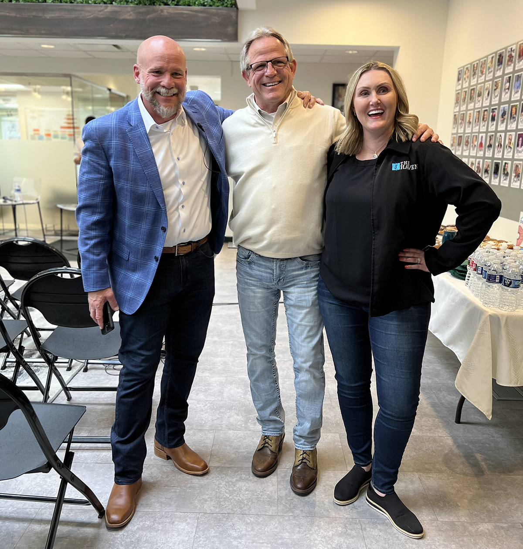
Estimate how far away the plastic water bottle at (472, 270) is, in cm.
242.8
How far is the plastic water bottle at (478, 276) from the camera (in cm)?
232.0
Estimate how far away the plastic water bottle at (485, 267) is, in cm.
226.0
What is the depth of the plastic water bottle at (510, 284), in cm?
216.0
